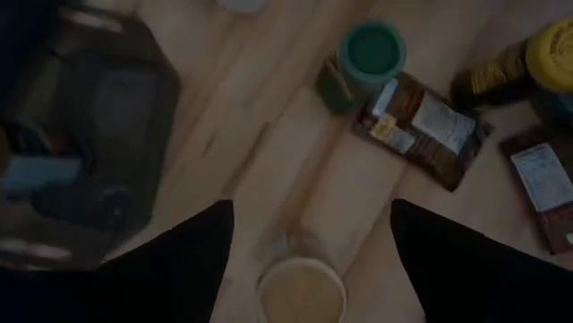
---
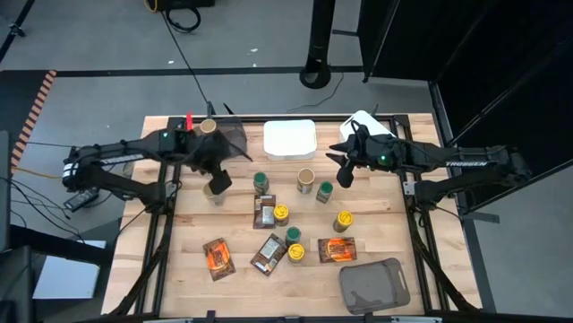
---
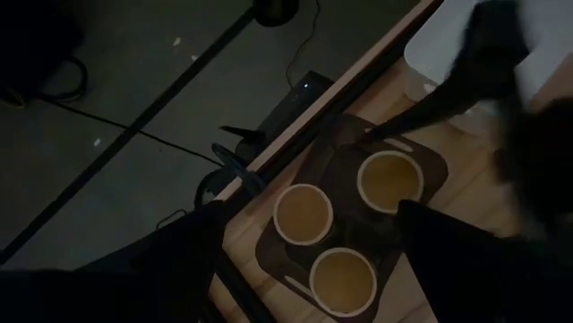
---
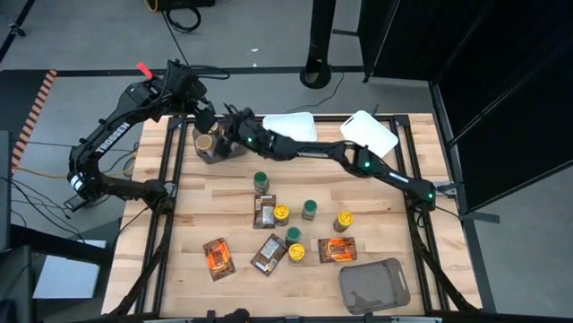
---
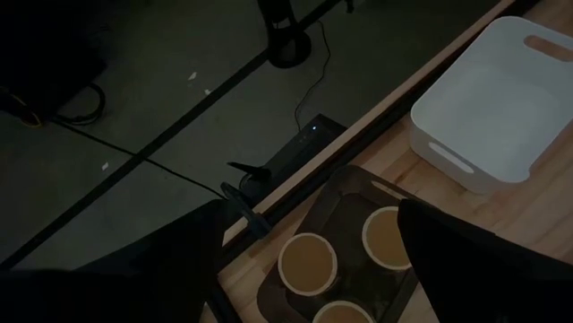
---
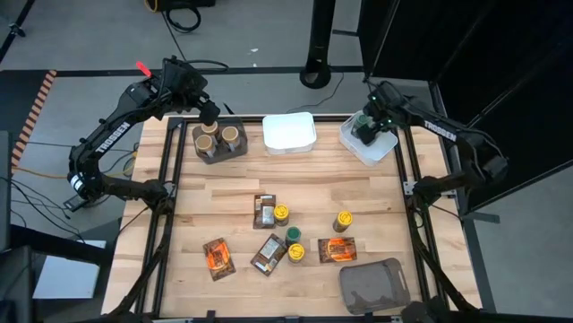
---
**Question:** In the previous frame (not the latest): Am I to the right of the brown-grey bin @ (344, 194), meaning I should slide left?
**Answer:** no

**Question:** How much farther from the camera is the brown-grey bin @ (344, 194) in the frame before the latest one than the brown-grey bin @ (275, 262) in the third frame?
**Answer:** 7 cm

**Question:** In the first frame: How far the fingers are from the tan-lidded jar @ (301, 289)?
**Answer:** 9 cm

